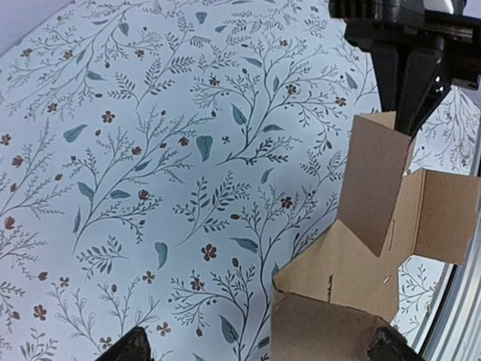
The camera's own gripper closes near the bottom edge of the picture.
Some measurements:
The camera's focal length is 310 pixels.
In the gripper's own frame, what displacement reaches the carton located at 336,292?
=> right by 49 mm, down by 54 mm and forward by 80 mm
